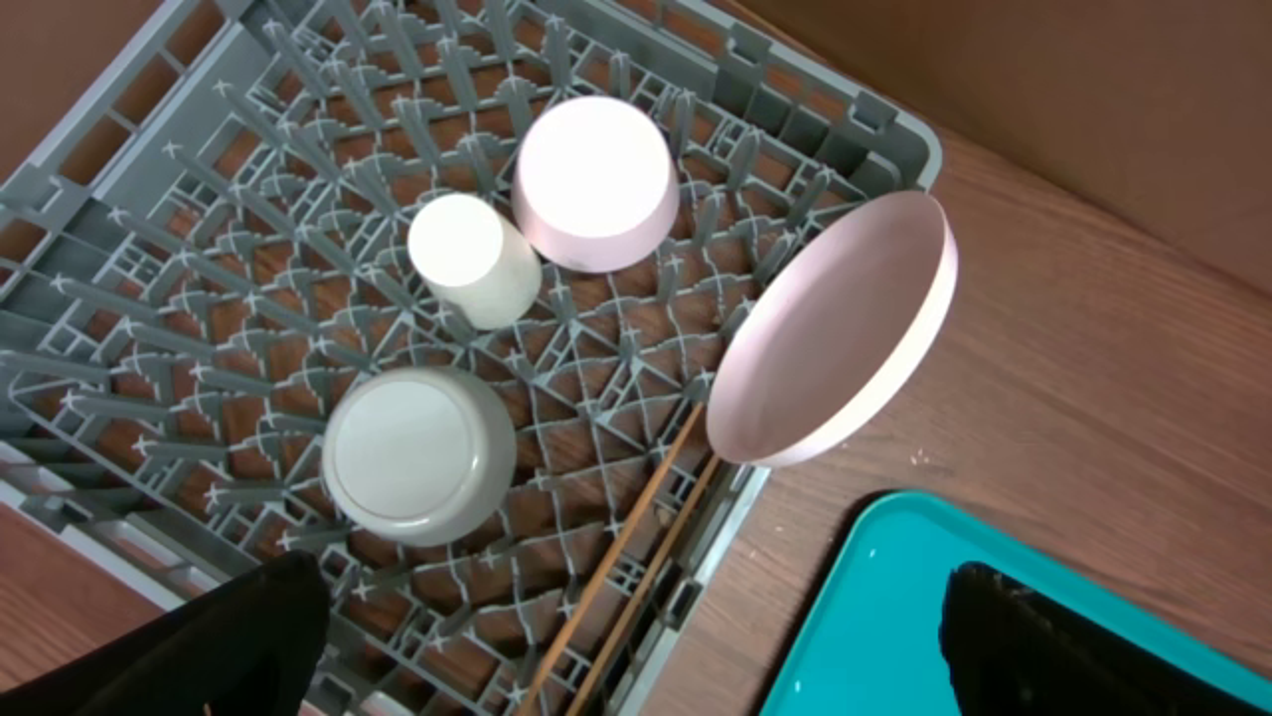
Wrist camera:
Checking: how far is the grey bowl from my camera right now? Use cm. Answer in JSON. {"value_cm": 37.5}
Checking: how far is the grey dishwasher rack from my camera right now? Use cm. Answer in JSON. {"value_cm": 48.3}
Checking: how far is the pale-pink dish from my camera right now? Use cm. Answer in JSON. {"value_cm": 41.3}
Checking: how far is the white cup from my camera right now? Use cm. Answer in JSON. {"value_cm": 37.9}
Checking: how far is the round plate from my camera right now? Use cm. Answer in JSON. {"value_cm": 39.3}
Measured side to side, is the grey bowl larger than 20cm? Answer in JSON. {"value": false}
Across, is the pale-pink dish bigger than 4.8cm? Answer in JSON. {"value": true}
